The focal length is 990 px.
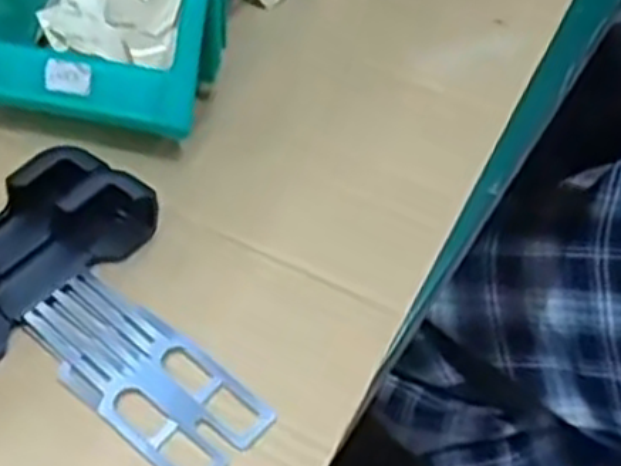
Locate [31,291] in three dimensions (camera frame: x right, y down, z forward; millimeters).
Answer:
(-108, 23, 381)

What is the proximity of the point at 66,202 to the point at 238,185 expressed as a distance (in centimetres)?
8.3

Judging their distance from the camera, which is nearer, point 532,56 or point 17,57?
point 17,57

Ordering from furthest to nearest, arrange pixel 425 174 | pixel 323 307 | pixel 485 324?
pixel 485 324
pixel 425 174
pixel 323 307

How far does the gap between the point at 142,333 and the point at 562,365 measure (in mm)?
415

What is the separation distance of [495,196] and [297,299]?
104 millimetres

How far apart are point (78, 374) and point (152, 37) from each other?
0.170 meters

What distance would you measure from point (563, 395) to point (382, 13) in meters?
0.344

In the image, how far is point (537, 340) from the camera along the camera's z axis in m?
0.716

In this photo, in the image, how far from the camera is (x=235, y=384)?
1.208 ft

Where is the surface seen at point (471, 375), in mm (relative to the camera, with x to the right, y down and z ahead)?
(119, 106, 758)

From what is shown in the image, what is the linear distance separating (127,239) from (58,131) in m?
0.070

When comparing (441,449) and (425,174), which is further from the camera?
(441,449)

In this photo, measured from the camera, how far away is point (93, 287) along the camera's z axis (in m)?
0.387

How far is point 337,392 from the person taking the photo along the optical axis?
37.1 cm

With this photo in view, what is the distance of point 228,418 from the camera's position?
1.181 ft

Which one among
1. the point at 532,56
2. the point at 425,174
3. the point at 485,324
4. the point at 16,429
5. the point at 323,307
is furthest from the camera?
the point at 485,324

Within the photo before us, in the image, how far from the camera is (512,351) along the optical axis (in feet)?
2.387

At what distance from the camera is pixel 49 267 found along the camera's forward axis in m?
0.388

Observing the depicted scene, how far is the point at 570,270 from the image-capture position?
701 millimetres

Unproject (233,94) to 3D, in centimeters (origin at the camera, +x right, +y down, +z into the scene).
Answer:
(-3.6, -6.5, 46.3)

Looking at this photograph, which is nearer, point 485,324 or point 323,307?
point 323,307

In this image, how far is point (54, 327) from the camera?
14.77 inches
